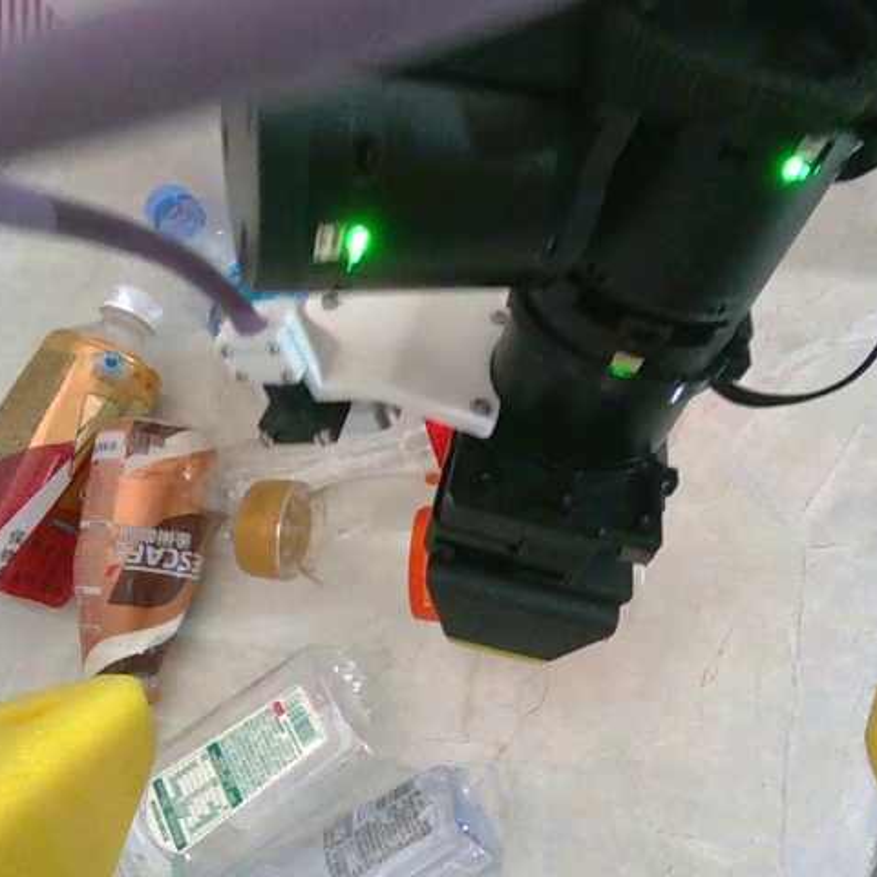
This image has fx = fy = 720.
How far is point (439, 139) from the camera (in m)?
0.111
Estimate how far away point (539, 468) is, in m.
0.197
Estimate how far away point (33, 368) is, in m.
0.376
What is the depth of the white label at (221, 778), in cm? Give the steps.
Physical span: about 7.8 cm
Edge pixels: (148, 827), (316, 715)
Span in the image = sqrt((316 - 148)^2 + (827 - 715)^2) = 202 px
Distance = focal length * physical span / span in the image = 720 * 7.8 / 202 = 27.8 cm
